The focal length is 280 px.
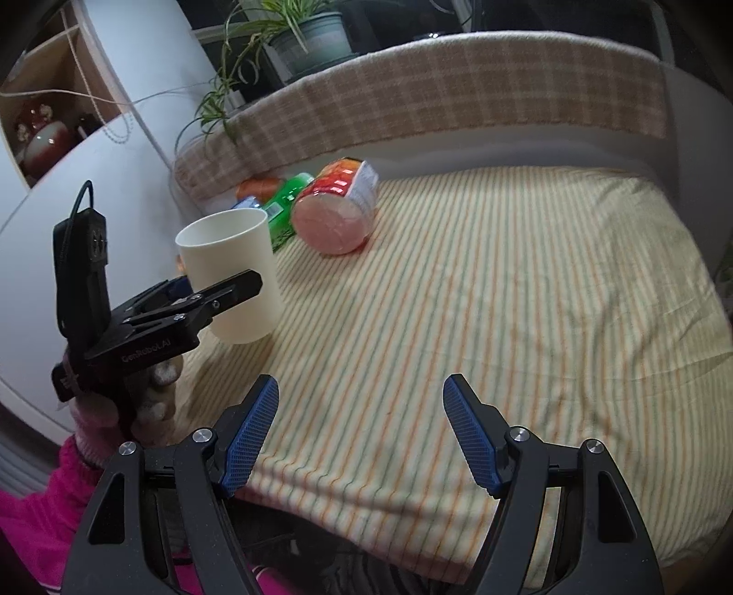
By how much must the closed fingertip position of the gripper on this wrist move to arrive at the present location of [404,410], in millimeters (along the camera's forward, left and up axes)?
(47, -27, -34)

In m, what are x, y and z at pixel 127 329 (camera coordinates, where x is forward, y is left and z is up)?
(0.126, 0.141, -0.015)

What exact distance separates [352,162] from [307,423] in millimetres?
277

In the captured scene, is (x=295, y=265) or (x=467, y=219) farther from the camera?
(x=295, y=265)

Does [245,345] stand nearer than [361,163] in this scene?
Yes

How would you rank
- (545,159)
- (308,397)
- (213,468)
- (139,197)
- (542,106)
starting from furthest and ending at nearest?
(139,197)
(545,159)
(542,106)
(308,397)
(213,468)

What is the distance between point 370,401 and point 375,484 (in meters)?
0.060

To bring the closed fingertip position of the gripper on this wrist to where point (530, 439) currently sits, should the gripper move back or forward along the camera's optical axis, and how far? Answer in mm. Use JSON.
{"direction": "back", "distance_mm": 56}

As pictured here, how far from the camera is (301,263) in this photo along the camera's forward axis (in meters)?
0.330

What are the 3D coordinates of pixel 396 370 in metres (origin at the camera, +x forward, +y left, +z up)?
(0.198, -0.025, -0.048)

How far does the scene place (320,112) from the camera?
34.9 cm

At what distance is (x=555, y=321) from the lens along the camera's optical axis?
0.169 metres

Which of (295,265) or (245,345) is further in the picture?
(295,265)

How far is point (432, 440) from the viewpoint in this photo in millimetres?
156

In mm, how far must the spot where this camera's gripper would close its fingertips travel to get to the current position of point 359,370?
81

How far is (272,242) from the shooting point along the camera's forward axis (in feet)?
1.178

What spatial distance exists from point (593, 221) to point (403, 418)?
257 mm

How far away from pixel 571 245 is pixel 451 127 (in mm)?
227

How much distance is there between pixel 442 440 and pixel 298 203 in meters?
0.244

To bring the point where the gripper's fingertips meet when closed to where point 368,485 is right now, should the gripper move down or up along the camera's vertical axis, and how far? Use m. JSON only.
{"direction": "down", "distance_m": 0.075}

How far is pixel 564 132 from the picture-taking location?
251 millimetres

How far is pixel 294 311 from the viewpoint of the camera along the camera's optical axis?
10.99 inches

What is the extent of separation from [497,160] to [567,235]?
18.1 centimetres

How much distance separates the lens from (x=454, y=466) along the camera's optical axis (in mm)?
140

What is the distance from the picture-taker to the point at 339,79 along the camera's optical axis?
29.6 cm

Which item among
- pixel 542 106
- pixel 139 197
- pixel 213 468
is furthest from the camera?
pixel 139 197

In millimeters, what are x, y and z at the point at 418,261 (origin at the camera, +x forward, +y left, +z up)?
(262, -54, 41)
